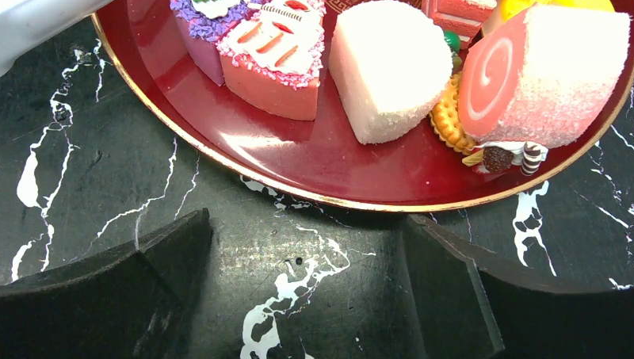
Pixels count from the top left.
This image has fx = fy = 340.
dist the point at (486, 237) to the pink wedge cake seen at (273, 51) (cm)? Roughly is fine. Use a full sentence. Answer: A straight line from the point at (486, 237) to the pink wedge cake seen at (273, 51) would be 13 centimetres long.
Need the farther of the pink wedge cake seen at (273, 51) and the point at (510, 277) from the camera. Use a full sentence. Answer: For the pink wedge cake seen at (273, 51) versus the point at (510, 277), the deeper object is the pink wedge cake seen at (273, 51).
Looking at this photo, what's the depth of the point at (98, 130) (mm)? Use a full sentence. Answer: The point at (98, 130) sits 167 millimetres from the camera.
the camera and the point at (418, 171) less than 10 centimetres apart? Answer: No.
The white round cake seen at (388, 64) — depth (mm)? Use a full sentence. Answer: Looking through the camera, the white round cake seen at (388, 64) is about 147 millimetres away.
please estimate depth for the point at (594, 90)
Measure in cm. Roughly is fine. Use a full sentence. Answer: Relative to the camera, the point at (594, 90) sits at a depth of 12 centimetres.
